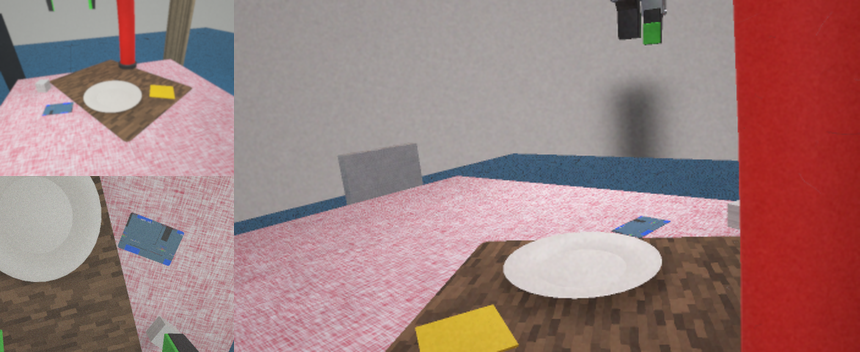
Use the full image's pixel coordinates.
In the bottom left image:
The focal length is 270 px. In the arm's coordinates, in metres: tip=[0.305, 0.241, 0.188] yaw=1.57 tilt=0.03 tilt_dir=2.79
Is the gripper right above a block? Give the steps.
Block: at (159, 331)
Going straight down, the gripper lands at: (82, 263)
Gap right in the picture ≈ 0.118 m
Gap up in the picture ≈ -0.094 m
Picture right, in the arm's axes = (cos(yaw), sin(yaw)) = (cos(1.57), sin(1.57)) = (0.001, 1.000)
Picture up, in the arm's axes = (-sin(yaw), cos(yaw)) = (-1.000, 0.001)
Move = gap right × picture right + gap up × picture up = 0.118 × (0.001, 1.000) + (-0.094) × (-1.000, 0.001) = (0.094, 0.118) m
Target = tip + move = (0.305, 0.241) + (0.094, 0.118) = (0.399, 0.359) m
Distance to move = √(0.094² + 0.118²) = 0.151 m
Lined up (within 0.02 m)? 0.151 ≥ 0.02, so no
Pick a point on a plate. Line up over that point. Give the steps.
Plate: at (34, 211)
Going straight down, the gripper lands at: (82, 263)
Gap right in the picture ≈ -0.072 m
Gap up in the picture ≈ 0.074 m
Picture right, in the arm's axes = (cos(yaw), sin(yaw)) = (cos(1.57), sin(1.57)) = (0.001, 1.000)
Picture up, in the arm's axes = (-sin(yaw), cos(yaw)) = (-1.000, 0.001)
Move = gap right × picture right + gap up × picture up = -0.072 × (0.001, 1.000) + 0.074 × (-1.000, 0.001) = (-0.074, -0.072) m
Target = tip + move = (0.305, 0.241) + (-0.074, -0.072) = (0.231, 0.169) m
Distance to move = √((-0.074)² + (-0.072)²) = 0.103 m
Lined up before the move (within 0.02 m)? 0.103 ≥ 0.02, so no
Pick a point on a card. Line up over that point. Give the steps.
Card: at (150, 239)
Going straight down, the gripper lands at: (82, 263)
Gap right in the picture ≈ 0.099 m
Gap up in the picture ≈ 0.039 m
Picture right, in the arm's axes = (cos(yaw), sin(yaw)) = (cos(1.57), sin(1.57)) = (0.001, 1.000)
Picture up, in the arm's axes = (-sin(yaw), cos(yaw)) = (-1.000, 0.001)
Move = gap right × picture right + gap up × picture up = 0.099 × (0.001, 1.000) + 0.039 × (-1.000, 0.001) = (-0.039, 0.099) m
Target = tip + move = (0.305, 0.241) + (-0.039, 0.099) = (0.266, 0.340) m
Distance to move = √((-0.039)² + 0.099²) = 0.106 m
Lined up before the move (within 0.02 m)? 0.106 ≥ 0.02, so no
